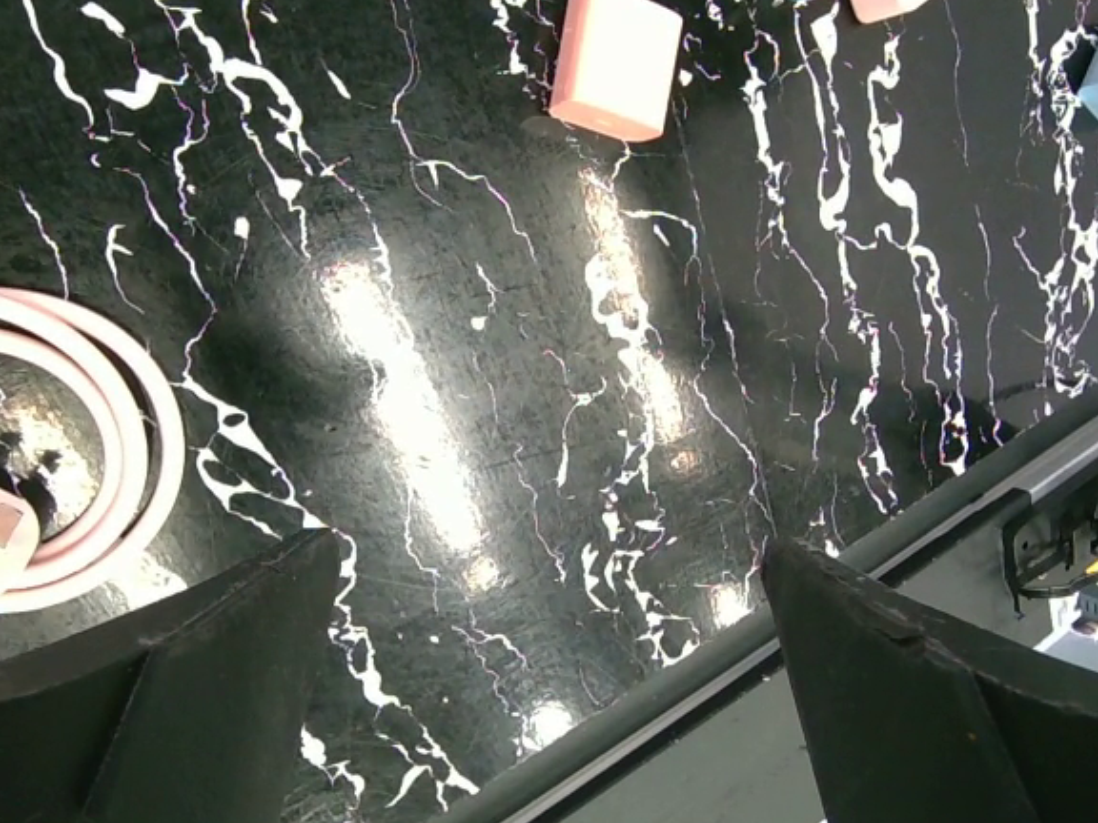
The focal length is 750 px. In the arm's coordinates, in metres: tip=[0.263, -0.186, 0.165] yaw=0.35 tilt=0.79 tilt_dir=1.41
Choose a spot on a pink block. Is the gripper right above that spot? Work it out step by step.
Pink block: pixel (618, 40)
Spot straight below the gripper: (377, 436)
Error right in the image ≈ 0.083 m
Error up in the image ≈ 0.144 m
Image right, in the arm's axes = (cos(yaw), sin(yaw)) = (cos(0.35), sin(0.35)) = (0.939, 0.343)
Image up, in the arm's axes = (-sin(yaw), cos(yaw)) = (-0.343, 0.939)
Move = error right * image right + error up * image up = 0.083 * (0.939, 0.343) + 0.144 * (-0.343, 0.939) = (0.029, 0.164) m
Goal = tip + move = (0.263, -0.186) + (0.029, 0.164) = (0.292, -0.022) m
Length of the move = sqrt(0.029^2 + 0.164^2) = 0.167 m
Lined up (within 0.02 m)? 0.167 >= 0.02, so no
